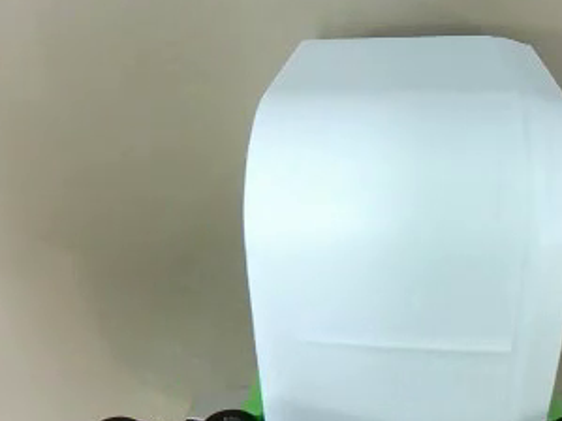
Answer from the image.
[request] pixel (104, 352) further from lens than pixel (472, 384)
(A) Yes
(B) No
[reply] (A) Yes
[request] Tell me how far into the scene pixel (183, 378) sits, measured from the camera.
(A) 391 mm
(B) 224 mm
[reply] (B) 224 mm
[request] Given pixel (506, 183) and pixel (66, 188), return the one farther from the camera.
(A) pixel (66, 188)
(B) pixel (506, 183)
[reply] (A) pixel (66, 188)
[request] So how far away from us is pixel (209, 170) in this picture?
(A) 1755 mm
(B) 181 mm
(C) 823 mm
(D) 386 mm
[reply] (B) 181 mm
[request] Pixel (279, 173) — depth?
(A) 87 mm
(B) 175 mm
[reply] (A) 87 mm
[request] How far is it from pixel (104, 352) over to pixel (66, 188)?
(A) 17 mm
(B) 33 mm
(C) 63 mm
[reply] (C) 63 mm
